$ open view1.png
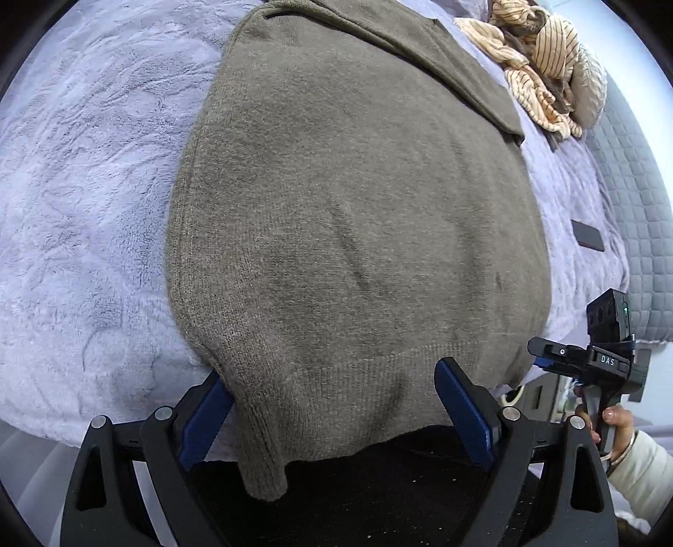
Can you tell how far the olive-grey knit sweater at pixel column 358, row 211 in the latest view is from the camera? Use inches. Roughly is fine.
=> ~5 inches.
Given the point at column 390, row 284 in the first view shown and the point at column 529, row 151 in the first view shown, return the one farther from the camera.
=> The point at column 529, row 151 in the first view shown.
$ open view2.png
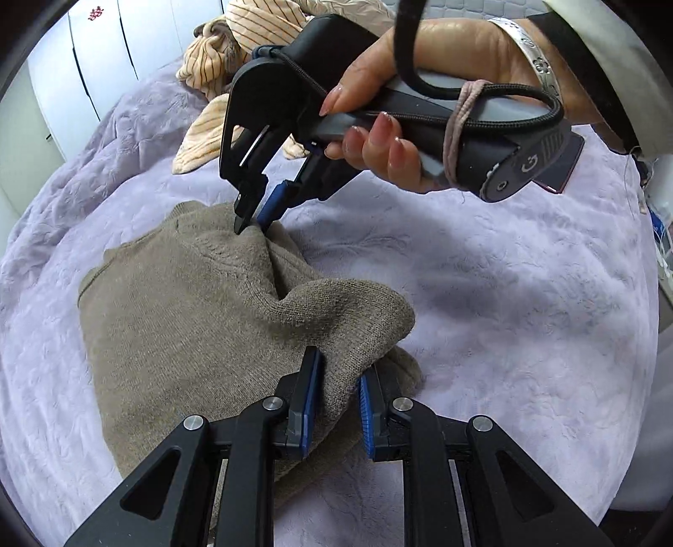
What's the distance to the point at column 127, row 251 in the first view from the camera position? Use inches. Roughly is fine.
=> ~3 inches.
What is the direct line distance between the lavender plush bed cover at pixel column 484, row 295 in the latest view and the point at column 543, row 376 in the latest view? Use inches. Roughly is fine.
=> ~3 inches.
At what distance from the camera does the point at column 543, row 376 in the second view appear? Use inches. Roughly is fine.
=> ~6 inches.
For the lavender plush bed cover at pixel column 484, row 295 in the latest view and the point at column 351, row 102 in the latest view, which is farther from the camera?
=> The lavender plush bed cover at pixel column 484, row 295 in the latest view.
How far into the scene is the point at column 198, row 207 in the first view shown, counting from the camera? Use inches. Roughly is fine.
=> ~4 inches.
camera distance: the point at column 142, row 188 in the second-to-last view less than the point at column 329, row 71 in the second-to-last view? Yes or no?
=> Yes.
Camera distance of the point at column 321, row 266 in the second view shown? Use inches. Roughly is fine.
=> ~9 inches.
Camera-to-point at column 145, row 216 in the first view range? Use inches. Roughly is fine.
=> ~4 inches.
